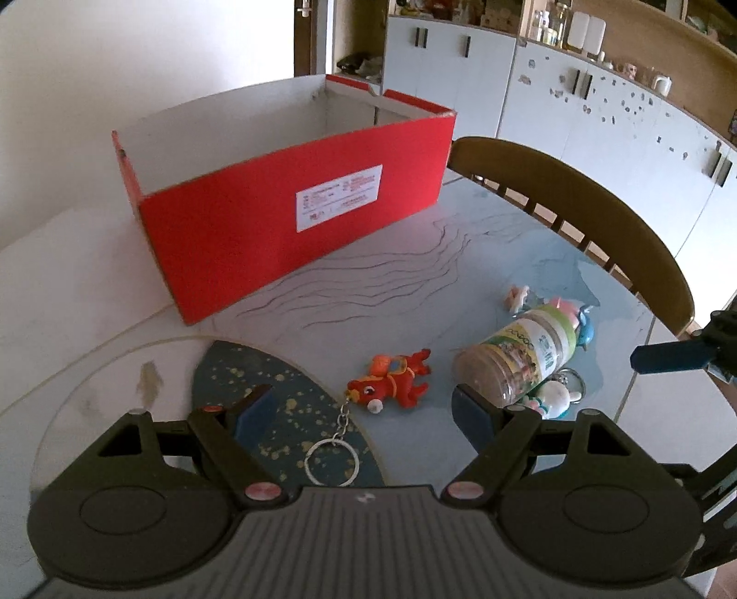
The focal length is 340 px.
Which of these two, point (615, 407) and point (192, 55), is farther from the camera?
point (192, 55)

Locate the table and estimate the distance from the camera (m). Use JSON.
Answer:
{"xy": [392, 273], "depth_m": 0.279}

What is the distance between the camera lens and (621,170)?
4.104 feet

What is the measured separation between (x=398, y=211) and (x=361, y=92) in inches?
6.51

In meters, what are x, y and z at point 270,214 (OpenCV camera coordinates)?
(-0.062, -0.060, 0.215)

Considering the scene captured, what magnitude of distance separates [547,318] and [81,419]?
31.7cm

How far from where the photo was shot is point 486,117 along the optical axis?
1.699 m

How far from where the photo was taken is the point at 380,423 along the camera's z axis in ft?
0.632

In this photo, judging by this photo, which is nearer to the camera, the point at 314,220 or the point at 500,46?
the point at 314,220

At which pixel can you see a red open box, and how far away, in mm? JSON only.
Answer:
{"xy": [286, 208], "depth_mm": 221}

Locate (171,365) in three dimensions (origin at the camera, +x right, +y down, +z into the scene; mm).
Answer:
(-132, 40, 205)

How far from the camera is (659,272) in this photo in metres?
0.318

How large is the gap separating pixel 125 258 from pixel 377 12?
3.015 meters

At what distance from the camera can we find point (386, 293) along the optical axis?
0.862 ft

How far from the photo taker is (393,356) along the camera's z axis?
20.9cm

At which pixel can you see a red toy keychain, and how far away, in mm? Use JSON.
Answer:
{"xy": [392, 382], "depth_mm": 197}

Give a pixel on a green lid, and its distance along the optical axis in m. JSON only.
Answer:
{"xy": [564, 325], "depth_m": 0.193}

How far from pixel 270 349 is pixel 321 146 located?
136 millimetres

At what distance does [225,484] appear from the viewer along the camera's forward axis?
6.4 cm

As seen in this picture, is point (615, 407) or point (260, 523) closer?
point (260, 523)

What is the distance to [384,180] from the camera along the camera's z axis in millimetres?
271
